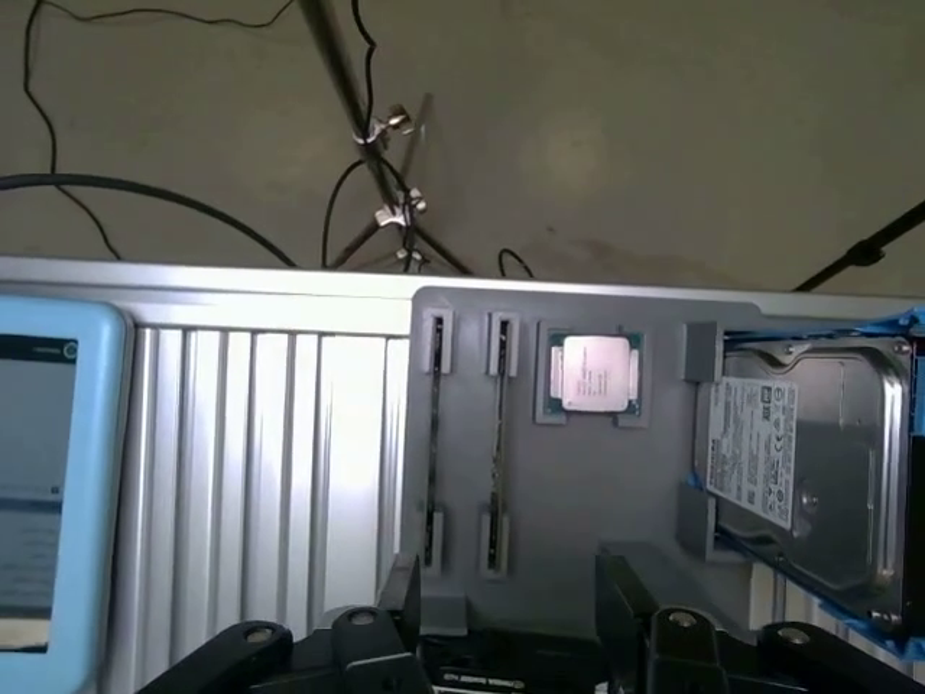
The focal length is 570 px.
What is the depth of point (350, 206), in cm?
116.8
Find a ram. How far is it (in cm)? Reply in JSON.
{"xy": [497, 434], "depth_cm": 32.5}
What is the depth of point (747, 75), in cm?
123.0
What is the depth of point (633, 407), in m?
0.32
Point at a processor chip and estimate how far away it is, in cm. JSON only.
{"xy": [593, 373], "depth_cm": 31.8}
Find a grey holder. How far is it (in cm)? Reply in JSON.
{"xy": [578, 490], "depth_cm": 33.0}
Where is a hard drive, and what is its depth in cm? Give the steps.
Location: (794, 448)
Opposite edges: (804, 341), (810, 591)
Apparent span = √((810 - 804)² + (591 - 341)²) = 250 px
Real span ≈ 10.1 cm
Distance = focal length · real span / apparent span = 570 · 10.1 / 250 = 23.0 cm
